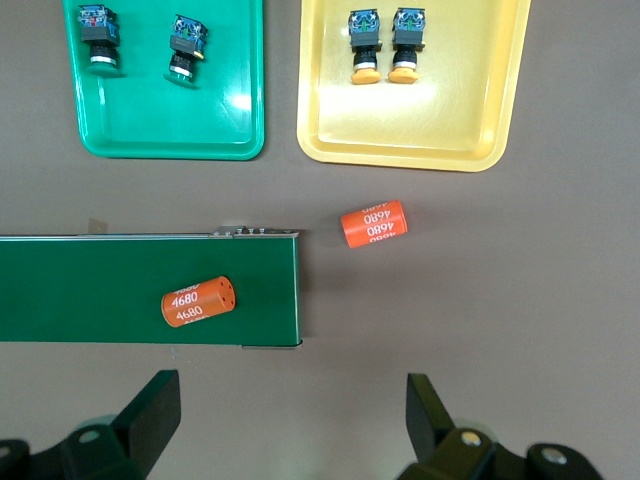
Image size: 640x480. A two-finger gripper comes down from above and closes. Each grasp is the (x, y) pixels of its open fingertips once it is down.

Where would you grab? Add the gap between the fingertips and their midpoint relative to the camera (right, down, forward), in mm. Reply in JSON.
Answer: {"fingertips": [[367, 200], [379, 243]], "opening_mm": 62, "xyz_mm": [70, -27, 535]}

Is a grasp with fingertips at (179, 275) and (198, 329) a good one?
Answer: Yes

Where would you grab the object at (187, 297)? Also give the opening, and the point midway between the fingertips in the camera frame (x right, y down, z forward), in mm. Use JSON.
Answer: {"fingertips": [[191, 277], [209, 321]], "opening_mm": 64, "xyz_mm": [-161, 76, 508]}

